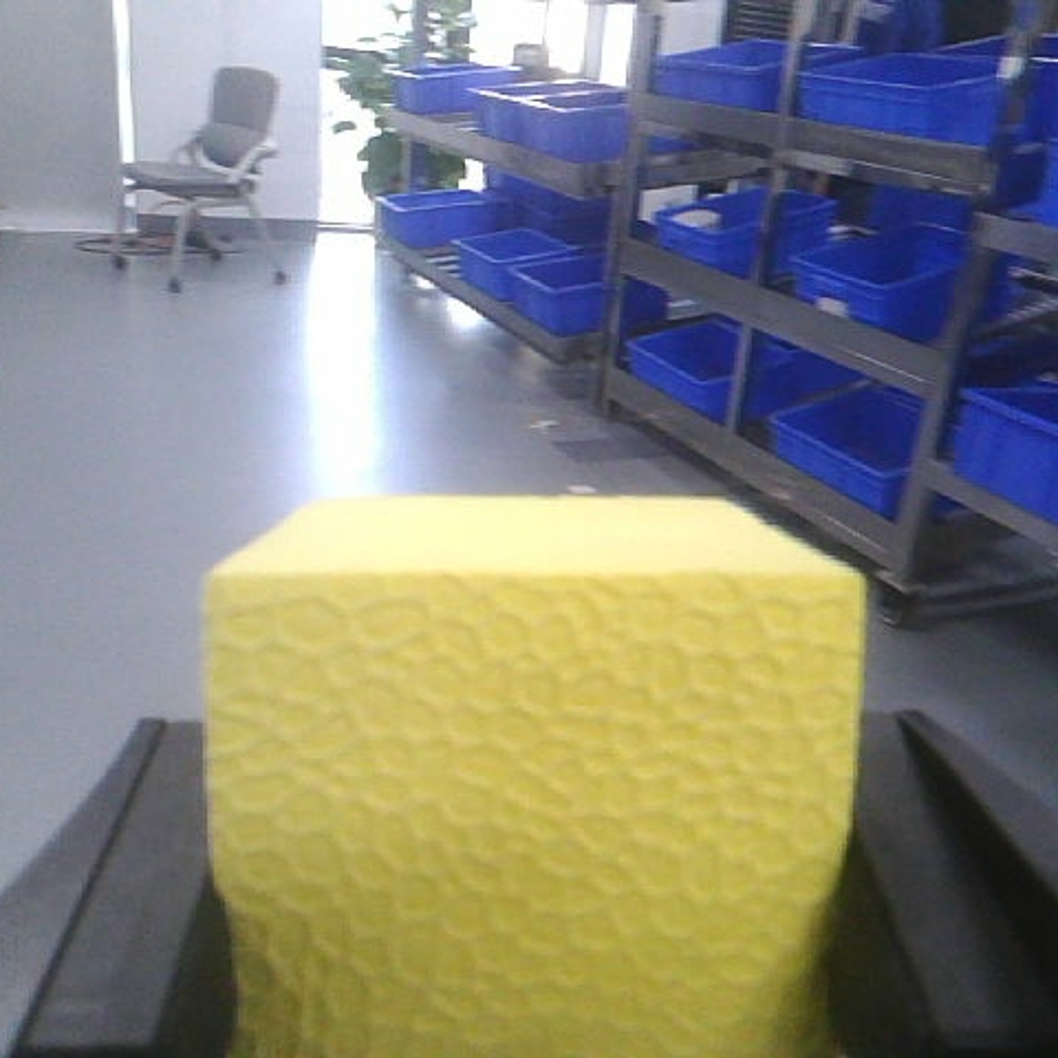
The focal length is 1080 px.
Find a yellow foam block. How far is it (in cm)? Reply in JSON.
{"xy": [532, 772], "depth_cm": 8.2}
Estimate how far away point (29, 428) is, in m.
2.951
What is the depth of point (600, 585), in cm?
8.1
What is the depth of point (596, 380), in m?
3.531
